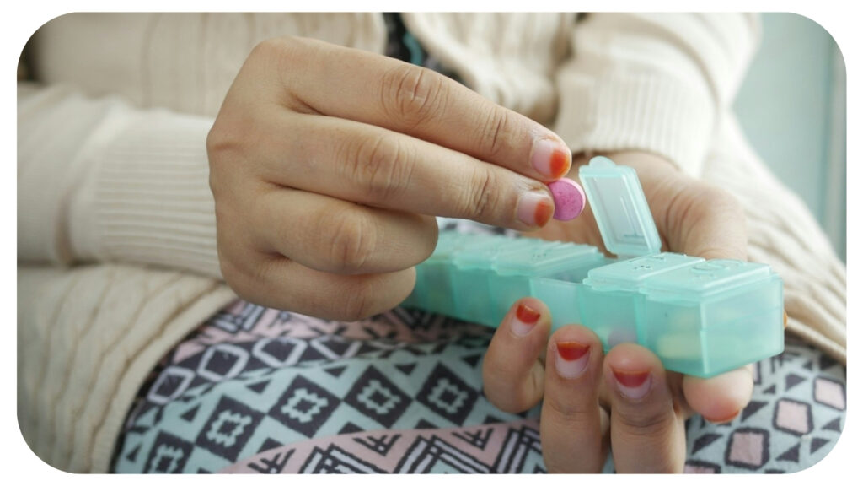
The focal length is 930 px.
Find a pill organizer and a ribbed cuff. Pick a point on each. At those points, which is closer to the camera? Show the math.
Pill organizer: pixel (615, 287), depth ≈ 23.0 cm
Ribbed cuff: pixel (151, 198), depth ≈ 30.5 cm
Compare the depths: 23.0 < 30.5
Closer: pill organizer
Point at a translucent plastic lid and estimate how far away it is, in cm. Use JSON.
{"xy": [619, 208], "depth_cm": 25.4}
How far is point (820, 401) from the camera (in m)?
0.271
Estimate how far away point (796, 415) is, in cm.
26.6
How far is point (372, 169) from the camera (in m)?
0.222
